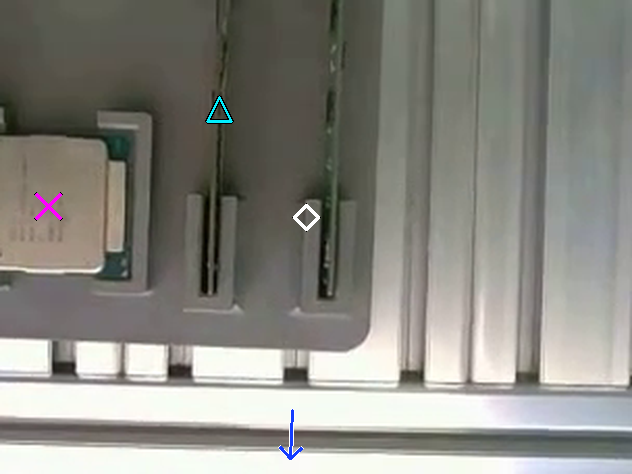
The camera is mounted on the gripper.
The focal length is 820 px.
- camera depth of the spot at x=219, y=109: 26.4 centimetres
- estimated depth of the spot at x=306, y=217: 25.0 centimetres
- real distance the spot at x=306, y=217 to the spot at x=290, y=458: 8.8 centimetres
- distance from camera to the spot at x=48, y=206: 25.5 centimetres
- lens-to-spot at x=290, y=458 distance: 28.1 centimetres
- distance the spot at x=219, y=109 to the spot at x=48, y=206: 6.2 centimetres
